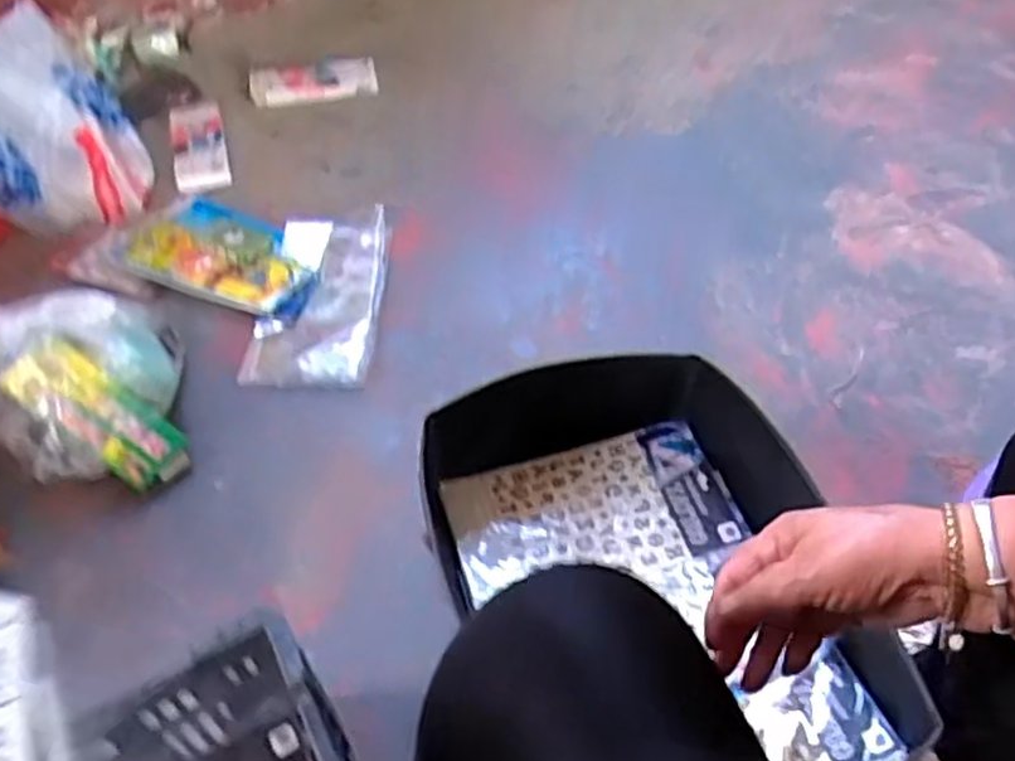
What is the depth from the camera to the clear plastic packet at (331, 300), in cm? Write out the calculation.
Edge pixels: (380, 206), (241, 385)
Actual span parallel to the image plane ≈ 30.8 cm
Span in pixels = sqrt((380 - 241)^2 + (385 - 206)^2) = 227 px
Focal length ≈ 830 px
Distance = focal length * actual span / span in pixels = 830 * 30.8 / 227 = 112.6 cm
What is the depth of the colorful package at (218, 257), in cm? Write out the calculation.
Edge pixels: (125, 229), (307, 288)
Actual span parallel to the image plane ≈ 27.1 cm
Span in pixels = sqrt((307 - 125)^2 + (288 - 229)^2) = 191 px
Distance = focal length * actual span / span in pixels = 830 * 27.1 / 191 = 117.8 cm
